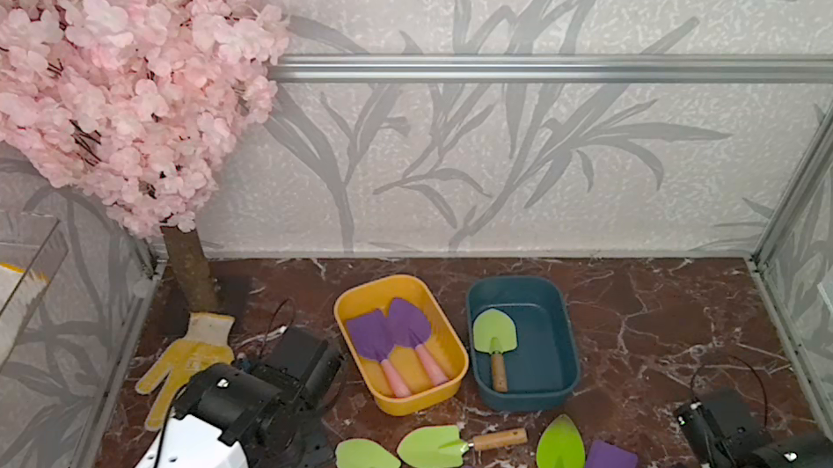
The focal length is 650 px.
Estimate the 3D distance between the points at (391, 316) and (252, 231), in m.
0.336
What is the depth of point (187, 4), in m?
0.714
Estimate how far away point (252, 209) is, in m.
1.193
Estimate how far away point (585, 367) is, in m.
1.074
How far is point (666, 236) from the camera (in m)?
1.249
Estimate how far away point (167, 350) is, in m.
1.098
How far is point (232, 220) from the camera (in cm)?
121.0
